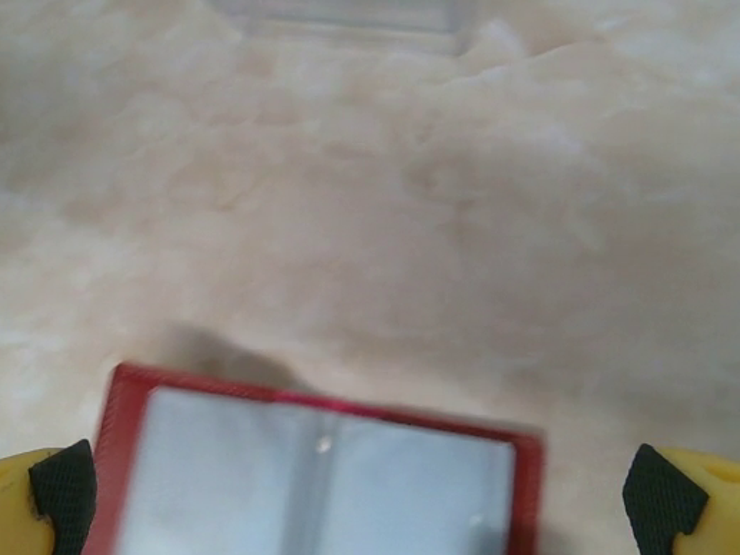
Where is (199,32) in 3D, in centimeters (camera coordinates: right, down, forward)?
(-8.4, -12.1, 27.1)

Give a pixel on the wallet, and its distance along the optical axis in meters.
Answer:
[311,487], 0.204 meters

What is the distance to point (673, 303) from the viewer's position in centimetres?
20.9

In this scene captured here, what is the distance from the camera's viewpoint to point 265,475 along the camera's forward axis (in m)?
0.204

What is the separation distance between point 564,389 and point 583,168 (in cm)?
8.8

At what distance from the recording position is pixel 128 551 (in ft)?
0.659

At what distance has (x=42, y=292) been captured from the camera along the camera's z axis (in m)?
0.246

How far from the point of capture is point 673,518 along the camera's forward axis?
82 mm

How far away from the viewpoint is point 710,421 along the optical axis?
198 mm

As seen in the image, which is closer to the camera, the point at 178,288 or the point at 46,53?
the point at 178,288

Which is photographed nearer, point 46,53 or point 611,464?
point 611,464

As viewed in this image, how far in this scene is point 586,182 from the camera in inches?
8.87

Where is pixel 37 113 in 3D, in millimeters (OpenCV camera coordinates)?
(-166, -82, 272)

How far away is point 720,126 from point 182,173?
8.90 inches

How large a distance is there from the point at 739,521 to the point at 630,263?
159 mm

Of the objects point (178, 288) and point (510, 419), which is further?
point (178, 288)

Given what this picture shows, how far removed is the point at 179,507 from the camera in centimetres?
20.3

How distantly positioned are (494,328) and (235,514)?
0.382 ft
